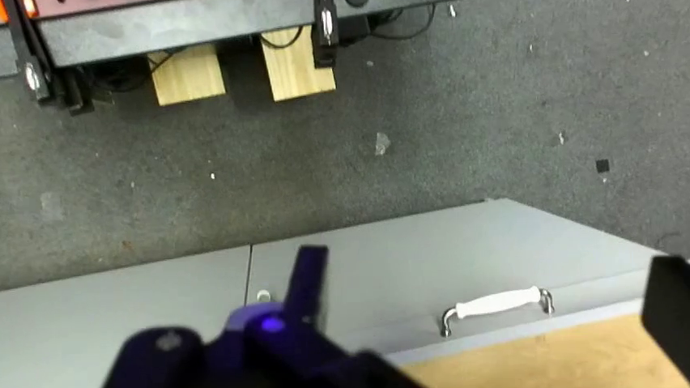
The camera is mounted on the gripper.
* **distance camera to the spot at pixel (223, 370):** 4.3 inches.
* **camera-nearest of the spot at pixel (263, 330) and the spot at pixel (674, 275):** The spot at pixel (263, 330).
* **the spot at pixel (674, 275) to the spot at pixel (223, 370) straight line:** 4.3 inches.
* **estimated depth of the spot at pixel (128, 373):** 3.9 inches.
